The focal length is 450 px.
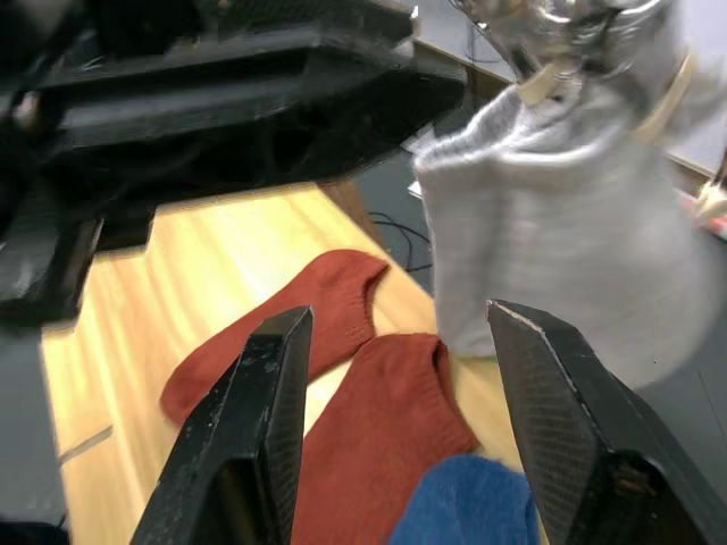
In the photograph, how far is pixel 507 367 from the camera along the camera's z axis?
9.5 cm

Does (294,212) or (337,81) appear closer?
(337,81)

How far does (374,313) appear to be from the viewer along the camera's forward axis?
327 millimetres

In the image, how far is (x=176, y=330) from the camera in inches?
14.96

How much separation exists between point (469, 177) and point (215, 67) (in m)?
0.129

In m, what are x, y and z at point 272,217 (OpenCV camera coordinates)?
(-0.091, -0.051, 0.429)

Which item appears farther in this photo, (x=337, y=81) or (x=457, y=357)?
(x=457, y=357)

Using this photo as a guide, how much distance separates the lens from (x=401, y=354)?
0.288m

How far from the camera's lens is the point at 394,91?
87mm

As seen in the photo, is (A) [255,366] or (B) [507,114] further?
(B) [507,114]

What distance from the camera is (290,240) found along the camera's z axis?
1.319ft

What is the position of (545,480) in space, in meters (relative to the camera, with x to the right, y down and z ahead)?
(0.030, 0.035, 0.074)

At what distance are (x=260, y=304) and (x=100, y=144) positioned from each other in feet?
0.956

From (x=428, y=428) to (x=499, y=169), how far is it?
0.159 metres

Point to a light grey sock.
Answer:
(545, 239)

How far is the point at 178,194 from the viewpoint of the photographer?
88 millimetres

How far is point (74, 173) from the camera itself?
0.078 m

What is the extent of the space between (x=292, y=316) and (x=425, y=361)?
7.87 inches
